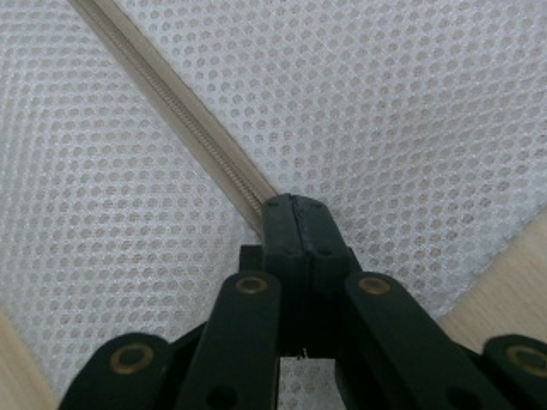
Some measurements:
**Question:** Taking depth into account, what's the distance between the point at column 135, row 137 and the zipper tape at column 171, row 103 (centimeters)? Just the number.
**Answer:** 1.6

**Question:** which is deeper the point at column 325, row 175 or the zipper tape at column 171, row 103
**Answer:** zipper tape at column 171, row 103

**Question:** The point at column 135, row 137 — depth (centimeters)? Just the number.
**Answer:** 11.8

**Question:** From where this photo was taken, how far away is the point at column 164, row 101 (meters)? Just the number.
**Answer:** 0.119

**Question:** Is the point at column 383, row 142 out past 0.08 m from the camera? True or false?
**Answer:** True

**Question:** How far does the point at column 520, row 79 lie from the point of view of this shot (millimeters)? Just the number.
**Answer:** 109

